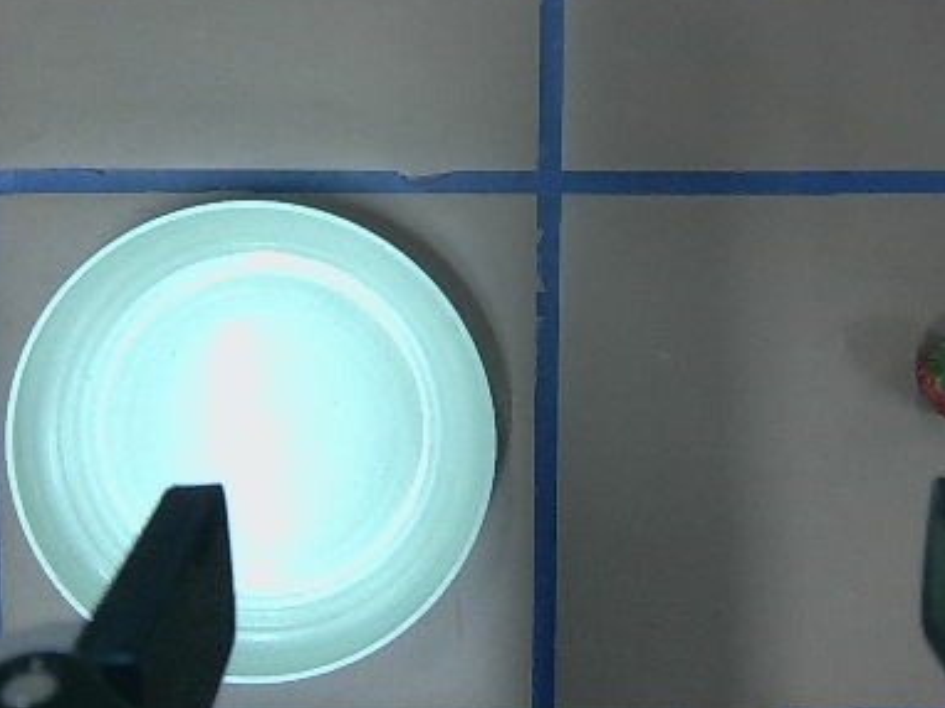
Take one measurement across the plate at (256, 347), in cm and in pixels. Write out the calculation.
Real size ~ 19.9 cm
Opposite edges: (31, 334), (475, 534)
Size in the image = sqrt((475 - 31)**2 + (534 - 334)**2) = 487 px
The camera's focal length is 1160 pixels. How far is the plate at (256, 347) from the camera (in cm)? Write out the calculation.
Depth = focal length * real size / size in the image = 1160 * 19.9 / 487 = 47.4 cm
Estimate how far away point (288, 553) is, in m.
0.489
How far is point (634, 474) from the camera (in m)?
0.497
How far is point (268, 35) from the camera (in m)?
0.481
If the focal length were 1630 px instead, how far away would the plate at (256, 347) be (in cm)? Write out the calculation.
Depth = focal length * real size / size in the image = 1630 * 19.9 / 487 = 66.6 cm
